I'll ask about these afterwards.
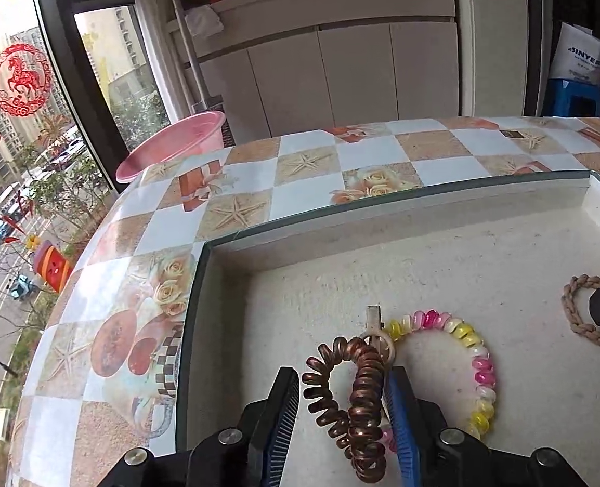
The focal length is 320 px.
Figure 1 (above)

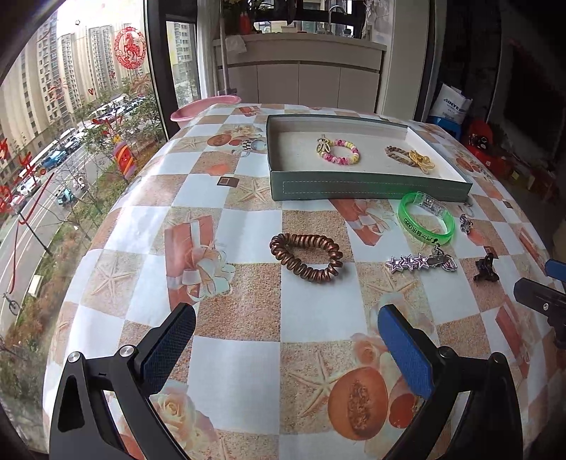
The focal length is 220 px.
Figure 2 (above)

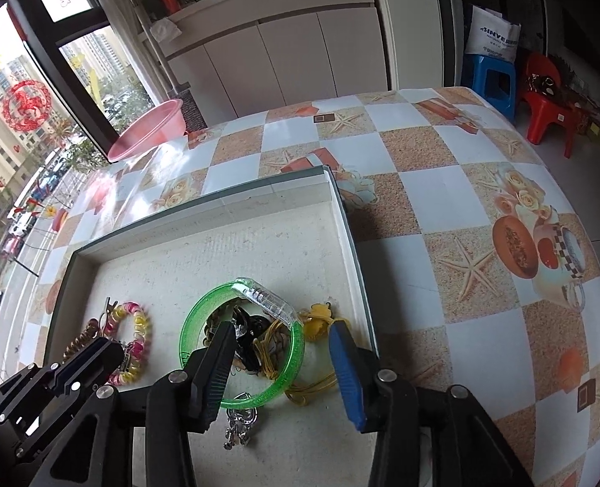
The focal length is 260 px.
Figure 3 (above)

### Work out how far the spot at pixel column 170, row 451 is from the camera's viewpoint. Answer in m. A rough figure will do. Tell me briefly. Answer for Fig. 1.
0.13m, roughly.

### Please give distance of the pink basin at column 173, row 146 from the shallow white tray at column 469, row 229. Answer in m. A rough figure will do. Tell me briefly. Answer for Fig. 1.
Roughly 1.10m.

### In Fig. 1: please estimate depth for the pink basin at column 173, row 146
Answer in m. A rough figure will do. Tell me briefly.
1.06m, roughly.

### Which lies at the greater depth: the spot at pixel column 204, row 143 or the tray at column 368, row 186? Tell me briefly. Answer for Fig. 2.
The spot at pixel column 204, row 143 sits farther back.

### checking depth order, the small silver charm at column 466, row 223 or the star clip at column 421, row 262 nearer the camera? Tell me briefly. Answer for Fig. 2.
The star clip is the nearer one.

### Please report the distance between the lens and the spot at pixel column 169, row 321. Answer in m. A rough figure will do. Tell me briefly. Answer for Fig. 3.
Estimated at 0.17m.

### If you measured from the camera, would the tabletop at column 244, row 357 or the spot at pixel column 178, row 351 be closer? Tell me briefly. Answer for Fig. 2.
Pretty sure it's the spot at pixel column 178, row 351.

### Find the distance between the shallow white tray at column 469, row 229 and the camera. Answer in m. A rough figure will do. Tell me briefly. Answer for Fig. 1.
About 0.19m.

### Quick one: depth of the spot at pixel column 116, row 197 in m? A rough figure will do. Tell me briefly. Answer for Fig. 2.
Looks like 0.72m.

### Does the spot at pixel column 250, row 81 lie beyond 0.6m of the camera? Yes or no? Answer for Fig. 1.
Yes.

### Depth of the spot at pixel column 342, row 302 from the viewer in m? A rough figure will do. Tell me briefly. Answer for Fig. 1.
It's about 0.17m away.

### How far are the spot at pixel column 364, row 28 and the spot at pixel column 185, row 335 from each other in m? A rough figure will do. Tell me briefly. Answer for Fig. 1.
My estimate is 1.34m.

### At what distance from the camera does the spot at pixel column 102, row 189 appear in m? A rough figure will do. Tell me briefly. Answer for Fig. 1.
The camera is 0.99m from the spot at pixel column 102, row 189.

